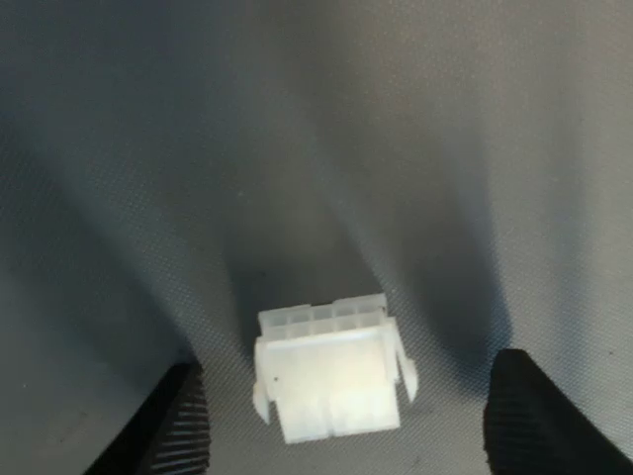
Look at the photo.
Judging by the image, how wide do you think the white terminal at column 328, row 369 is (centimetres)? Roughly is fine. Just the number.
3
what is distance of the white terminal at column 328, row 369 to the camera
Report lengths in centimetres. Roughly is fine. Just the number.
11
